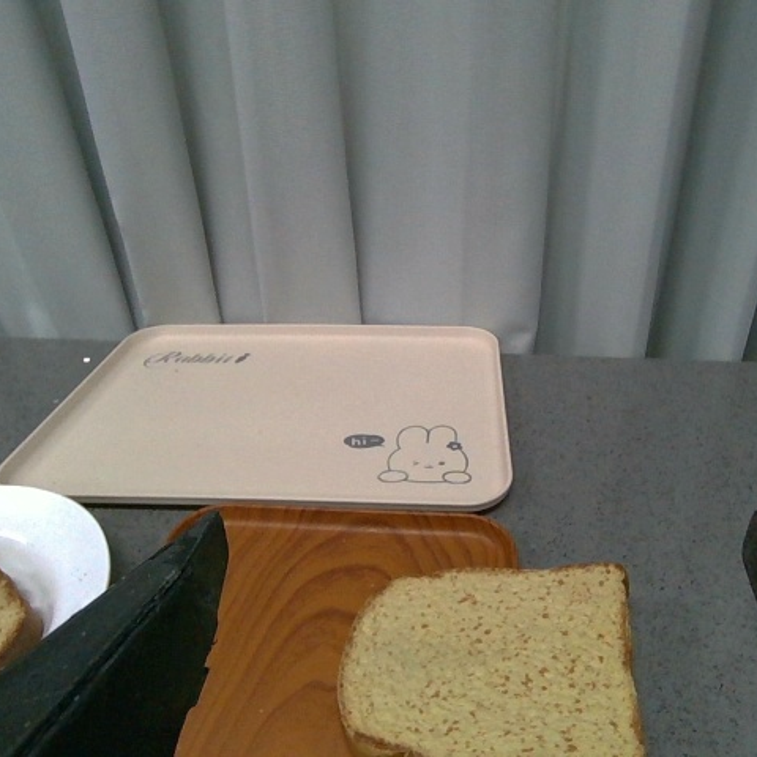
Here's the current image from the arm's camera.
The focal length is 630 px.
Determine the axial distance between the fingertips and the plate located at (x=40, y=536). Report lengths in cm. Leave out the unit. 21.1
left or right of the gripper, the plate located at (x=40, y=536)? left
